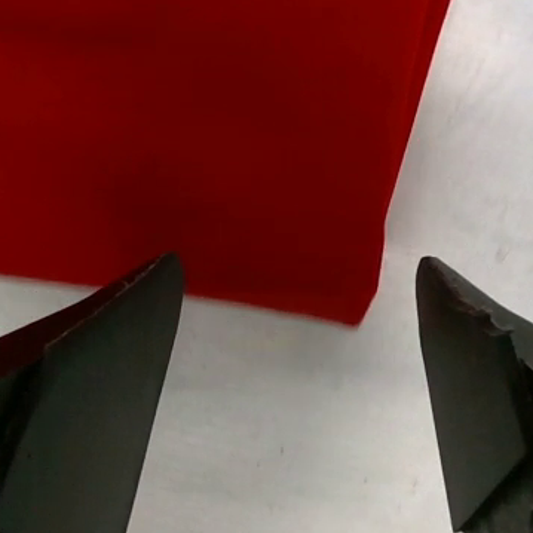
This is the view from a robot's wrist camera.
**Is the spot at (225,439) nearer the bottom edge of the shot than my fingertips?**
Yes.

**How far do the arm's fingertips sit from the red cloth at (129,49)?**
That's about 3 inches.

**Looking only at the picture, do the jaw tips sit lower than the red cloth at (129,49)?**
Yes.

